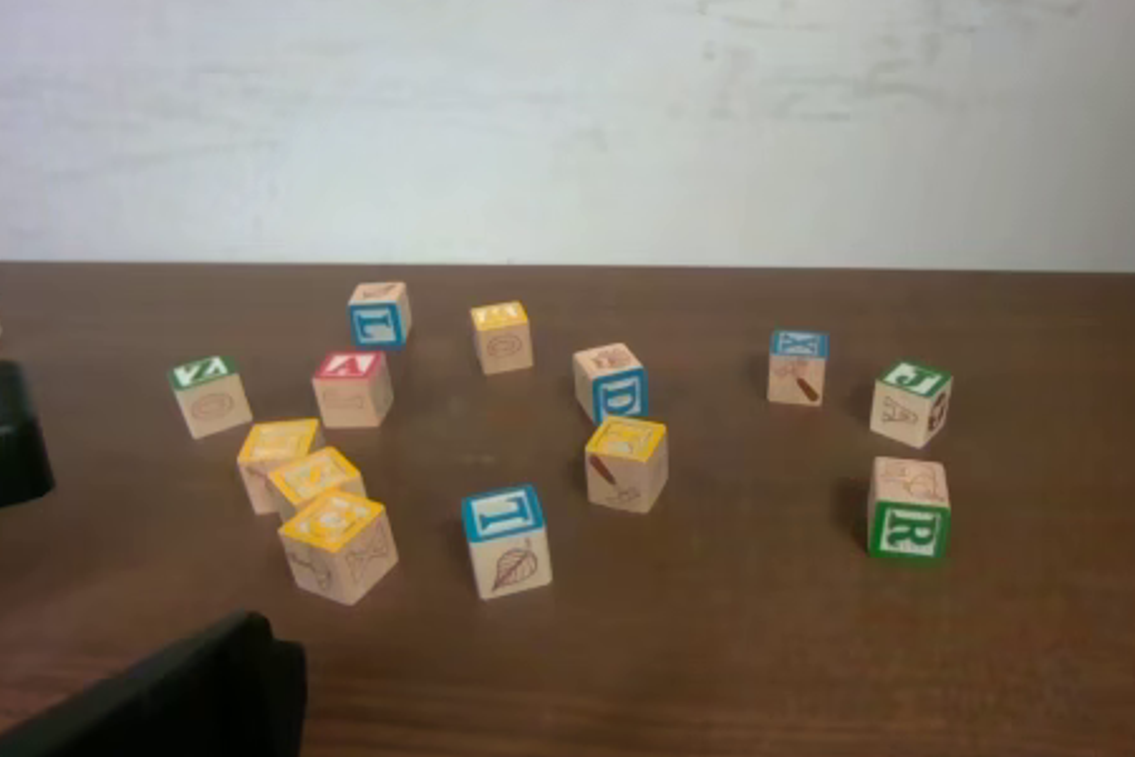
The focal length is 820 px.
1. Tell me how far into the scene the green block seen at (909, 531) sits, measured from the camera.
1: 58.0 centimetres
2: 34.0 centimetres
2
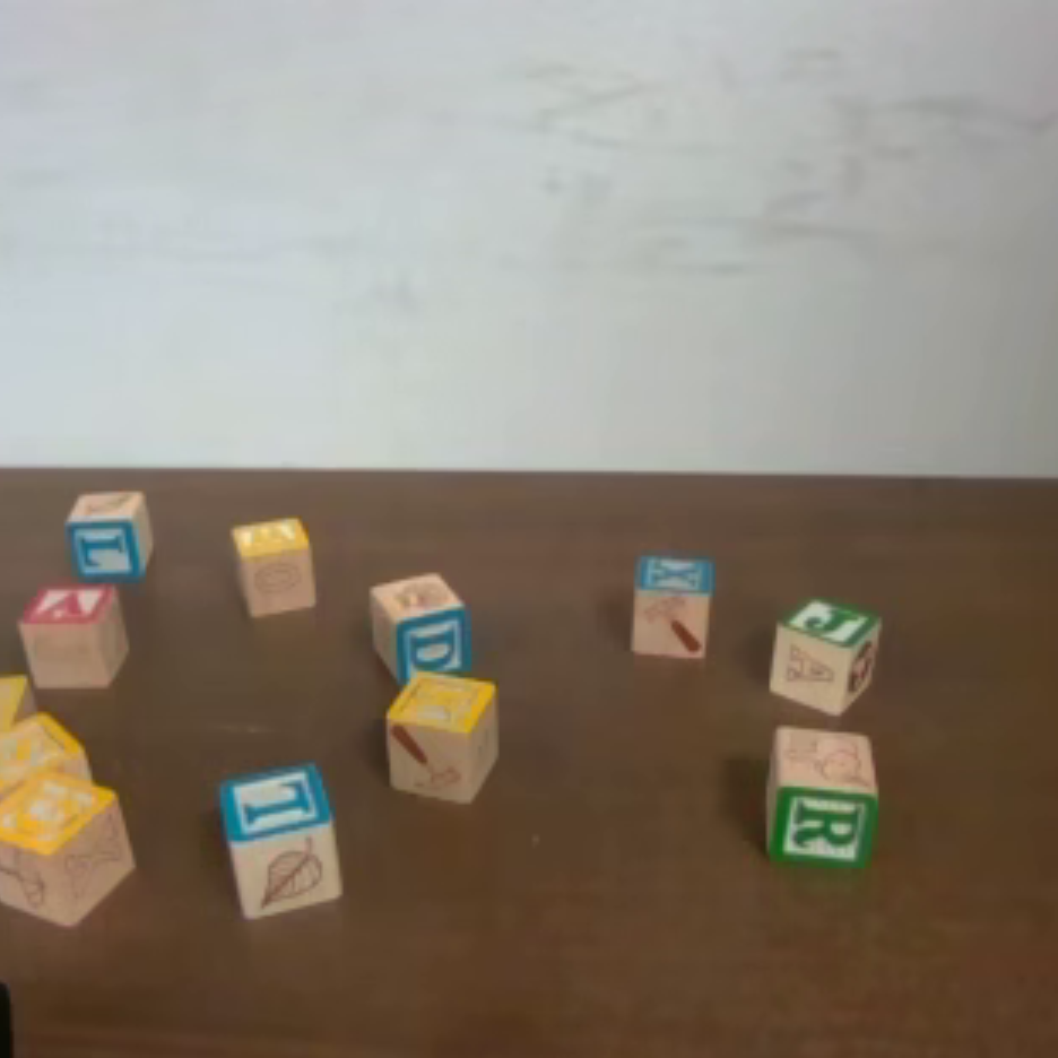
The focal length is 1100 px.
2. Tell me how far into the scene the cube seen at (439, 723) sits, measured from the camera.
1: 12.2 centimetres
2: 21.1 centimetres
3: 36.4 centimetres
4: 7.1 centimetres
3
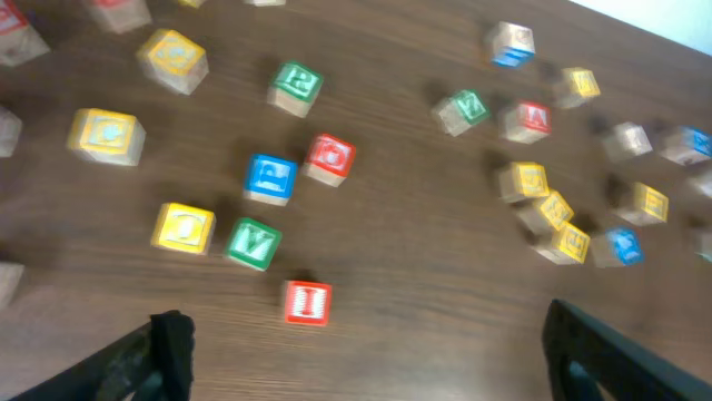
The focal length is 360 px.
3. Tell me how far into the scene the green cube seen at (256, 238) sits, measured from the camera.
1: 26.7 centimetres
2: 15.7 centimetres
1
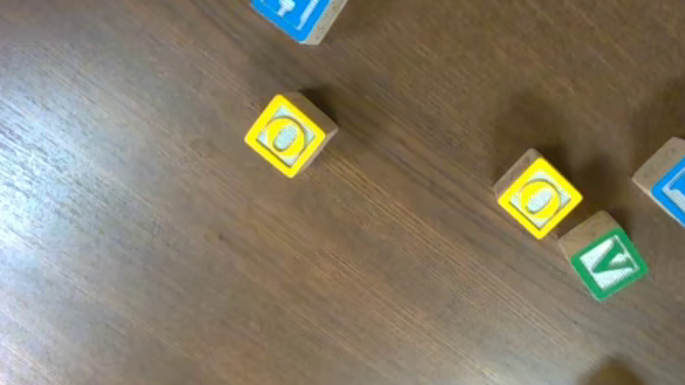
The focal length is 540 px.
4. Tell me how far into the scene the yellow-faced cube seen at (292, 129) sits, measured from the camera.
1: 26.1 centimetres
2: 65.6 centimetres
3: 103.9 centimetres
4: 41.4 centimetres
1
